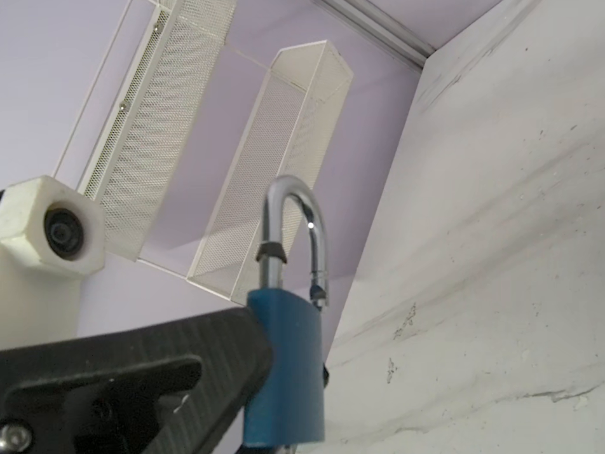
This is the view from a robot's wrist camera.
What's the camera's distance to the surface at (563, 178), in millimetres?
360

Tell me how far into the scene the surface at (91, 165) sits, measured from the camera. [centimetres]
57.8

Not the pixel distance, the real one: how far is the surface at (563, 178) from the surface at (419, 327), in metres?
0.193

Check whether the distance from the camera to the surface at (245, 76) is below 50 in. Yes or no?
yes

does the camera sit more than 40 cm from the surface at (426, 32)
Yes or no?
yes

